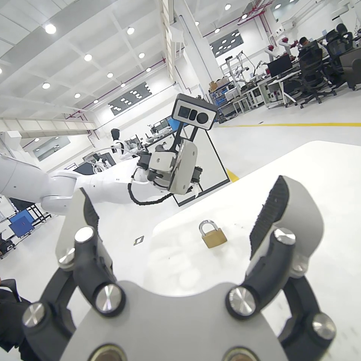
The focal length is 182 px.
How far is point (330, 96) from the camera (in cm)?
321.9
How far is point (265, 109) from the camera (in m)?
4.759
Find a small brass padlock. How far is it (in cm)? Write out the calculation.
Pixel: (213, 235)
Edges: (202, 238), (220, 228)
Apparent size = sqrt((220 - 202)^2 + (238 - 228)^2) = 21 px
True size: about 4.4 cm
Depth = focal length * true size / apparent size = 182 * 4.4 / 21 = 38.1 cm
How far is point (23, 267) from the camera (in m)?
3.019
